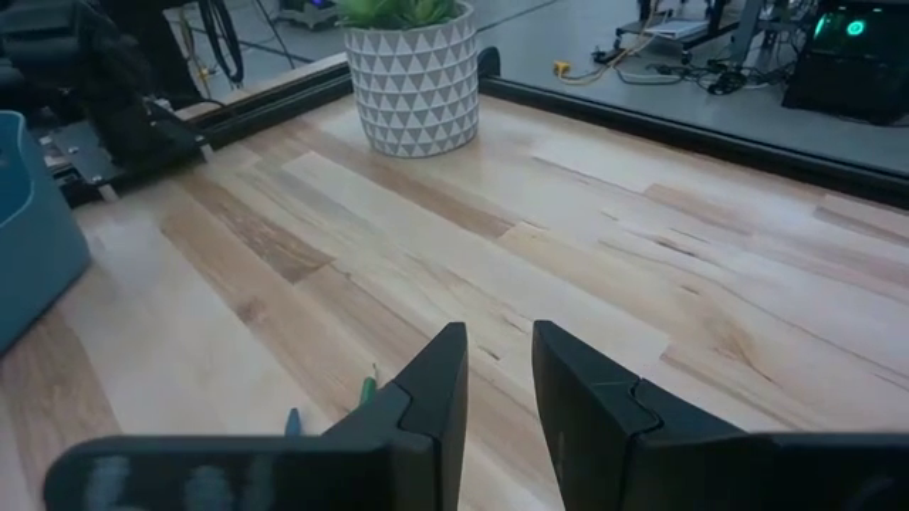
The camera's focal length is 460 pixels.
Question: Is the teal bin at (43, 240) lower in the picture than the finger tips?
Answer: No

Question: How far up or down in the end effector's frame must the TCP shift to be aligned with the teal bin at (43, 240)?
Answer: 51mm down

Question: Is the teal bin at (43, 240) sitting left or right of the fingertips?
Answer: Left

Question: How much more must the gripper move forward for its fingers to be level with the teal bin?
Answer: About 225mm

